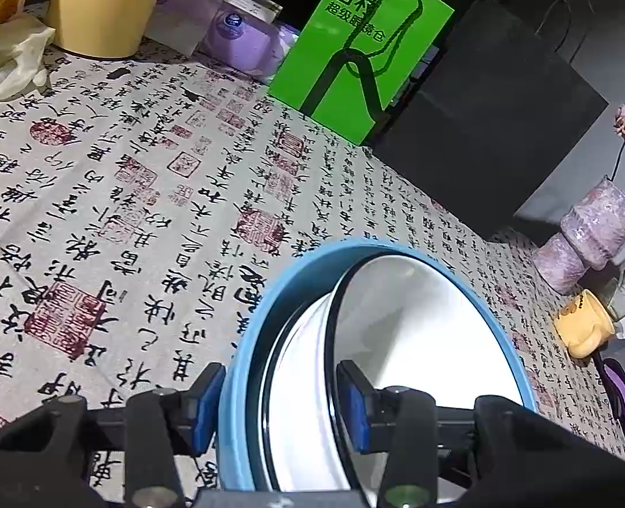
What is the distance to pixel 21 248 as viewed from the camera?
245 millimetres

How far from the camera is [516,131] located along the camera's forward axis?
2.083ft

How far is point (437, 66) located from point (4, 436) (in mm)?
695

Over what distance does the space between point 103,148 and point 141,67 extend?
0.22 meters

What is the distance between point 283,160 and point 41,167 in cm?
29.5

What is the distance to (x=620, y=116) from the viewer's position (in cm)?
65.9

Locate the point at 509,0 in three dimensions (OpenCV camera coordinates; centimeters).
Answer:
(146.5, -184.3, 252.5)

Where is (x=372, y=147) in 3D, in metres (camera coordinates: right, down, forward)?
(0.104, -0.180, 0.721)

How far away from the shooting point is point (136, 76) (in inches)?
19.17

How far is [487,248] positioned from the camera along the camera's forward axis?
2.338ft

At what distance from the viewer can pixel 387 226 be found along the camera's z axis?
0.56 meters

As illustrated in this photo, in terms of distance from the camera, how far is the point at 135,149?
0.38m

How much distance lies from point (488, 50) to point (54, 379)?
0.69 meters

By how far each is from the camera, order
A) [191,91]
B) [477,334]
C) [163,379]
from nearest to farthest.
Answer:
[477,334] → [163,379] → [191,91]

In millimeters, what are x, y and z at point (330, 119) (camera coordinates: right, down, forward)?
(30, -218, 682)

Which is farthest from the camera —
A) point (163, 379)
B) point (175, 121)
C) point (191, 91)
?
point (191, 91)

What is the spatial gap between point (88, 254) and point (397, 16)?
0.55 metres

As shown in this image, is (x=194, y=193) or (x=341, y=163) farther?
(x=341, y=163)

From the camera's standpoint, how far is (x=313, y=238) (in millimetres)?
440

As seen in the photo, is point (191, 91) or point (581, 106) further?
point (581, 106)

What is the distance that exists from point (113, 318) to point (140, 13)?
42.7 cm

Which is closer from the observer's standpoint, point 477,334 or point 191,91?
point 477,334

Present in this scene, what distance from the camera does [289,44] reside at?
63.8 centimetres
